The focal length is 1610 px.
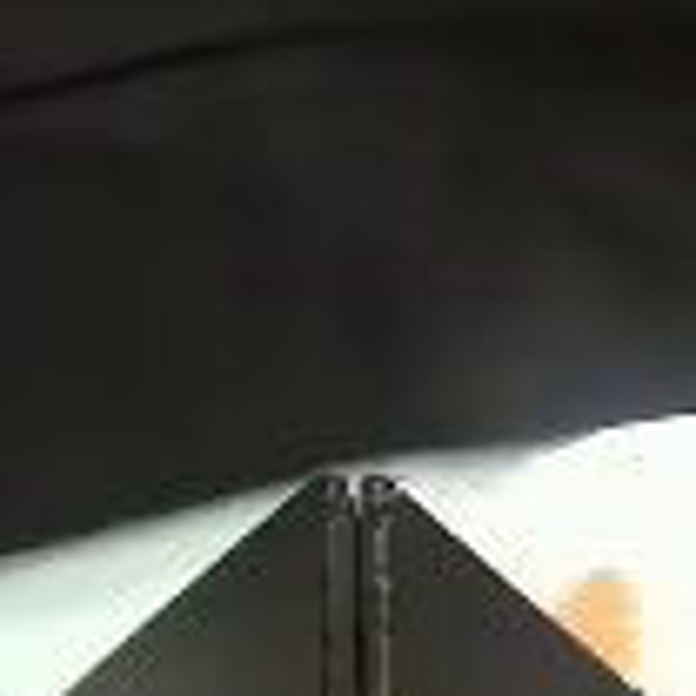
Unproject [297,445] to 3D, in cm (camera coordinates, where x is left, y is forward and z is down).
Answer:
(1.1, 34.7, 2.1)

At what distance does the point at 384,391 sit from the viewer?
36.0 centimetres

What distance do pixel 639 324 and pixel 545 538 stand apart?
59 mm

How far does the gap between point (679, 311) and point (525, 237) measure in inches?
2.28

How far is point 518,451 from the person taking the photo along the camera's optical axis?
0.387 meters

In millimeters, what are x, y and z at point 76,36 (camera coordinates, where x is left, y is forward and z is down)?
(52, 306, -59)

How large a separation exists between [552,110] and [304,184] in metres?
0.075

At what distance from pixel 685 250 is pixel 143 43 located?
164 mm

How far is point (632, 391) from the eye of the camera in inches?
16.05

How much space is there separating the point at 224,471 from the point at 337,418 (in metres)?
0.031

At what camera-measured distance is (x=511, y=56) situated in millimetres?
373

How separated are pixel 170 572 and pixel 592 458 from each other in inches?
4.81

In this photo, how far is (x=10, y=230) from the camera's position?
11.83 inches

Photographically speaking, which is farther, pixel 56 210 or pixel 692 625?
pixel 692 625

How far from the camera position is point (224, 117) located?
32.6 centimetres

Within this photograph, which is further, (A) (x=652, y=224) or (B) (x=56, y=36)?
(A) (x=652, y=224)

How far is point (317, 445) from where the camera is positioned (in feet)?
1.149

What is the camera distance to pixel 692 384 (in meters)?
0.421

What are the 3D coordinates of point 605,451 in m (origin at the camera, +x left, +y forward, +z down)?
(-0.065, 0.406, 0.026)

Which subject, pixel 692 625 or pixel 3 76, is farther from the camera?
pixel 692 625

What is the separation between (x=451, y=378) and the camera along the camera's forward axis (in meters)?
0.371
